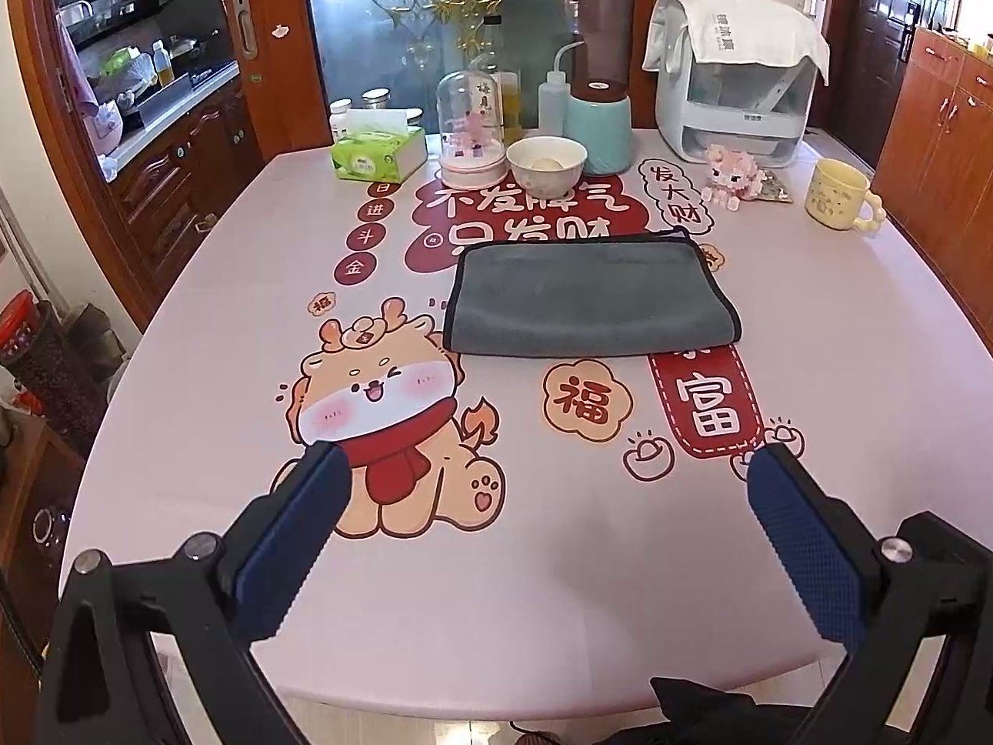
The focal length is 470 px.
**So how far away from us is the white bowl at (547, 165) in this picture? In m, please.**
It's roughly 0.656 m from the lens.

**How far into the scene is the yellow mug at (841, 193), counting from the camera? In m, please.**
Maybe 0.583 m.

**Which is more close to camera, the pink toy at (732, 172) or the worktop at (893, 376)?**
The worktop is nearer.

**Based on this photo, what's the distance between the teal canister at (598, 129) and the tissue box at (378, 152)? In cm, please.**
Somewhere around 33.6 cm.

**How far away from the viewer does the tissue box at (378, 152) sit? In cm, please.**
66.8 cm or so.

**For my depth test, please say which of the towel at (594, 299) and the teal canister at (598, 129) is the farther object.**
I'd go with the teal canister.

